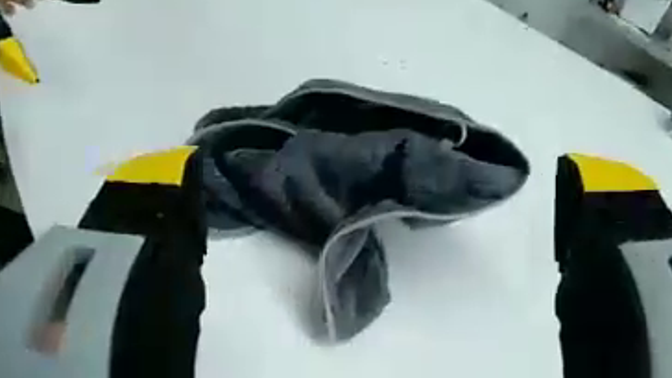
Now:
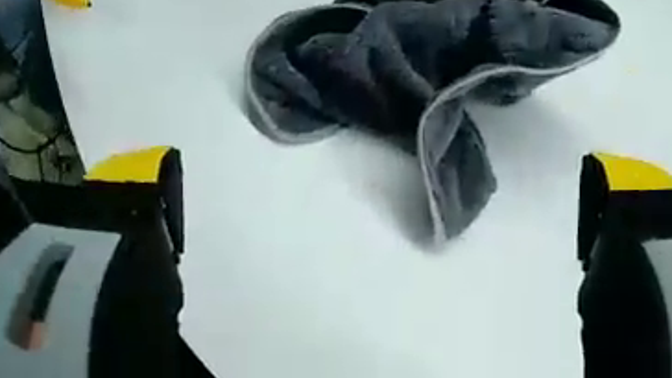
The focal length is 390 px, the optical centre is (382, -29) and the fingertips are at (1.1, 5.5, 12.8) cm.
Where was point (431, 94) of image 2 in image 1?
[338, 222]
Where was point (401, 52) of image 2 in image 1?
[316, 180]
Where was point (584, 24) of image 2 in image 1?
[491, 172]
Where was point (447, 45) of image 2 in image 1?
[359, 180]
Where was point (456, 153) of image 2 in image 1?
[358, 269]
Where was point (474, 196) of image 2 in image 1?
[369, 307]
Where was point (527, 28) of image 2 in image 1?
[436, 172]
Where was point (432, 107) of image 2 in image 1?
[337, 236]
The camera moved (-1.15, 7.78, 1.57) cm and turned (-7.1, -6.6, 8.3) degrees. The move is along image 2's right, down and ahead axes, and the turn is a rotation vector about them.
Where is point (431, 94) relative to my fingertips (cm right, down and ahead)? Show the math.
Match in image 1: (338, 222)
Lens distortion: too large to triangulate
Depth by eye ~ 28.7 cm
Right of the camera ~ 3.7 cm
Down from the camera ~ 9.5 cm
From the fingertips = (right, down, depth) - fingertips = (3.7, 9.5, 28.7) - (1.1, 5.5, 12.8) = (2.6, 4.0, 15.9) cm
Is that point where the fingertips would close? no
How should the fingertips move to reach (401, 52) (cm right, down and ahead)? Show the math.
Match in image 1: (316, 180)
Lens distortion: too large to triangulate
Depth by eye ~ 29.1 cm
Right of the camera = (x - centre x) * depth / focal length = (401 - 382) * 29.1 / 390 = 1.4 cm
Down from the camera = (y - centre y) * depth / focal length = (52 - (-29)) * 29.1 / 390 = 6.0 cm
From the fingertips = (right, down, depth) - fingertips = (1.4, 6.0, 29.1) - (1.1, 5.5, 12.8) = (0.3, 0.5, 16.3) cm
Is that point where the fingertips would close? no
